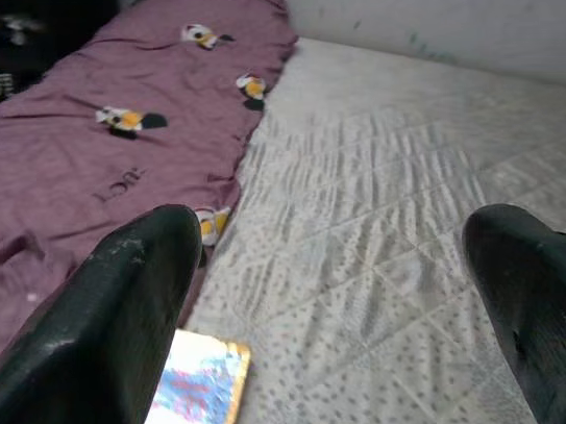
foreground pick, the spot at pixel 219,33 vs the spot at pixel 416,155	The spot at pixel 416,155.
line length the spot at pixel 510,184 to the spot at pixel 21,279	80 centimeters.
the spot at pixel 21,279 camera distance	47 centimeters.
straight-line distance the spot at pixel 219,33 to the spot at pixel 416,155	65 centimeters.
